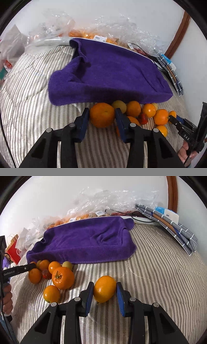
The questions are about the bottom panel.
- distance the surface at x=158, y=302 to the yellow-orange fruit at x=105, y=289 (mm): 92
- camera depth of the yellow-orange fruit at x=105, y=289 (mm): 99
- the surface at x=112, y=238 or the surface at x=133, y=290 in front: surface at x=133, y=290
